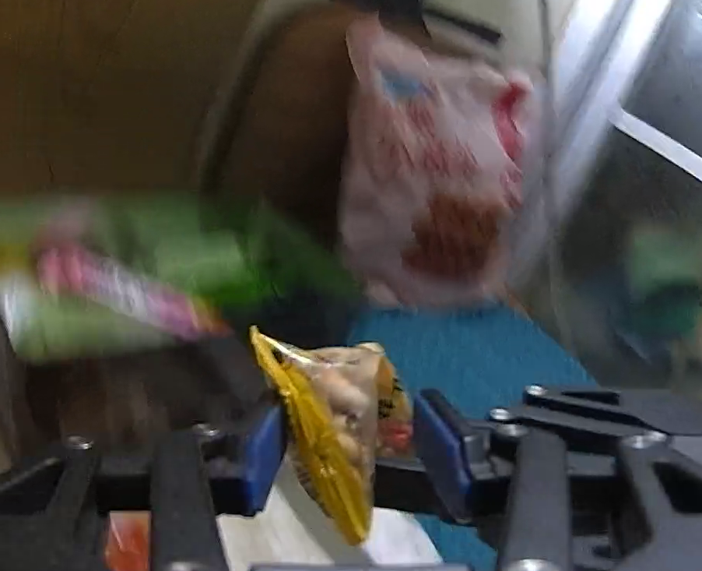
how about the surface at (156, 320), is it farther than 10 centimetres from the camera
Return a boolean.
true
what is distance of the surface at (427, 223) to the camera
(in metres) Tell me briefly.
The camera is separated from the surface at (427, 223) by 0.462 metres.
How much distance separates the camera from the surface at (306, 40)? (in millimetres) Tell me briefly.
From the lens, the surface at (306, 40) is about 407 millimetres away.
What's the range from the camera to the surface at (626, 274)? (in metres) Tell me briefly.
Looking through the camera, the surface at (626, 274) is about 0.631 metres away.
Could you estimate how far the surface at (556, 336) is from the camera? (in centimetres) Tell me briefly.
The estimated depth of the surface at (556, 336) from the camera is 70.3 centimetres.
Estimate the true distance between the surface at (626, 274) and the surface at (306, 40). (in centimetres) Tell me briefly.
The Euclidean distance from the surface at (626, 274) to the surface at (306, 40) measures 45.7 centimetres.
